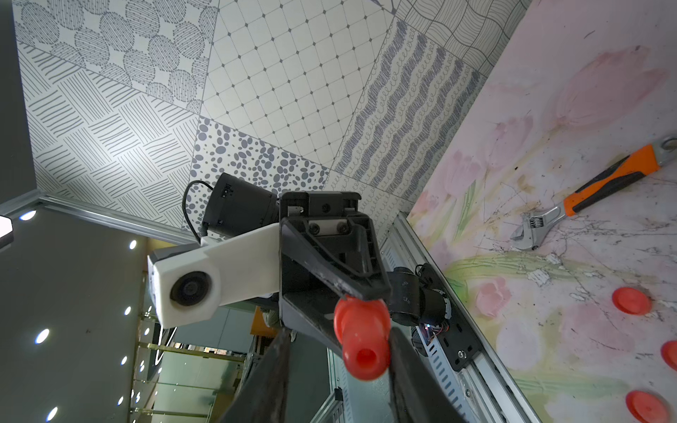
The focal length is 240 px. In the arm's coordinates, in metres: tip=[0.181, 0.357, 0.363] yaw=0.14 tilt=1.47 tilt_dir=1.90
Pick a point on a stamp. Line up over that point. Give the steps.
Stamp: pixel (360, 340)
Going straight down, the gripper lands at: (340, 342)
Offset right in the picture ≈ 0.010 m
Offset up in the picture ≈ -0.002 m
Picture right, in the arm's axes = (cos(yaw), sin(yaw)) = (cos(0.14), sin(0.14)) = (0.990, 0.140)
Picture up, in the arm's axes = (-sin(yaw), cos(yaw)) = (-0.140, 0.990)
Move = offset right * picture right + offset up * picture up = 0.010 * (0.990, 0.140) + (-0.002) * (-0.140, 0.990) = (0.010, -0.001) m
New position = tip + move = (0.181, 0.357) + (0.010, -0.001) = (0.191, 0.356) m
Distance to move = sqrt(0.010^2 + (-0.001)^2) = 0.010 m
Lined up before the move (within 0.02 m)? 0.010 < 0.02, so yes
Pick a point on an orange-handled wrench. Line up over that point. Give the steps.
Orange-handled wrench: pixel (586, 194)
Going straight down, the gripper lands at: (340, 342)
Offset right in the picture ≈ 0.072 m
Offset up in the picture ≈ 0.209 m
Picture right, in the arm's axes = (cos(yaw), sin(yaw)) = (cos(0.14), sin(0.14)) = (0.990, 0.140)
Picture up, in the arm's axes = (-sin(yaw), cos(yaw)) = (-0.140, 0.990)
Move = offset right * picture right + offset up * picture up = 0.072 * (0.990, 0.140) + 0.209 * (-0.140, 0.990) = (0.042, 0.217) m
New position = tip + move = (0.181, 0.357) + (0.042, 0.217) = (0.223, 0.574) m
Distance to move = sqrt(0.042^2 + 0.217^2) = 0.221 m
Lined up before the move (within 0.02 m)? 0.221 >= 0.02, so no
